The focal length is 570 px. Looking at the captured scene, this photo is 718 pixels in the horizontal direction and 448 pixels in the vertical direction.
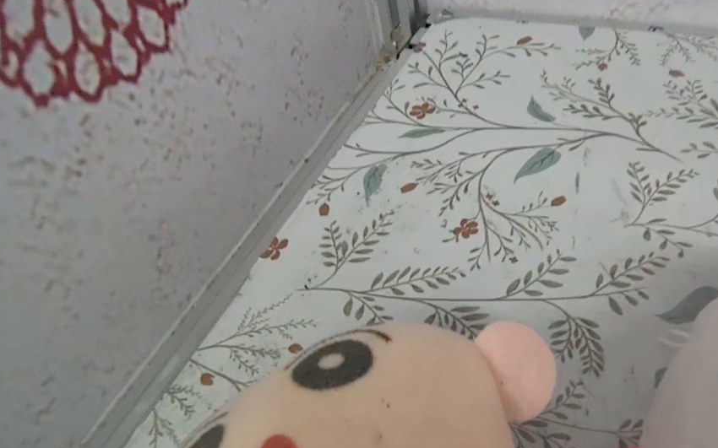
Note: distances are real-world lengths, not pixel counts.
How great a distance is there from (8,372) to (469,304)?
21.9 centimetres

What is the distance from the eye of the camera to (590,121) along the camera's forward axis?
0.328m

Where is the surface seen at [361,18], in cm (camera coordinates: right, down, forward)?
(0.5, -14.3, 46.3)

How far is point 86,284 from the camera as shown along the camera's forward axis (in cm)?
30.8

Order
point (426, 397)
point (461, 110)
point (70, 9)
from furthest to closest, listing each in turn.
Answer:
point (461, 110)
point (70, 9)
point (426, 397)

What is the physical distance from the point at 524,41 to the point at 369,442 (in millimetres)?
339

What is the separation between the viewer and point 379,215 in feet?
1.058

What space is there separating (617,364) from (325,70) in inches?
11.55

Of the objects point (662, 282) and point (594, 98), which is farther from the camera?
point (594, 98)

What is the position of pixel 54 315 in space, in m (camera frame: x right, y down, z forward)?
(-0.149, 0.045, 0.297)

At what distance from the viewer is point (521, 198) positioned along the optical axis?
0.301 meters

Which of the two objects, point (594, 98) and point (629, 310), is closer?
point (629, 310)

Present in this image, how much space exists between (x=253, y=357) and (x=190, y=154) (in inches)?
5.13

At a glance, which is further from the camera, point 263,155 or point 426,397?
point 263,155

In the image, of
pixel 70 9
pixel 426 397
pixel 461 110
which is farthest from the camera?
pixel 461 110

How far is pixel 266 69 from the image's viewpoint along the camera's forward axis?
1.287ft

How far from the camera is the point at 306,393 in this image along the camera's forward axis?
0.146 metres

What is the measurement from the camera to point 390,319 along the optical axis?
27.0 centimetres

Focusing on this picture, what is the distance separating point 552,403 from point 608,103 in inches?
7.58

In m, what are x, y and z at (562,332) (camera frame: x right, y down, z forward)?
(0.089, 0.045, 0.238)

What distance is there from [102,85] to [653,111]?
0.957 ft

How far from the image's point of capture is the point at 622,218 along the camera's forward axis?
272mm

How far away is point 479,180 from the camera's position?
32.0cm
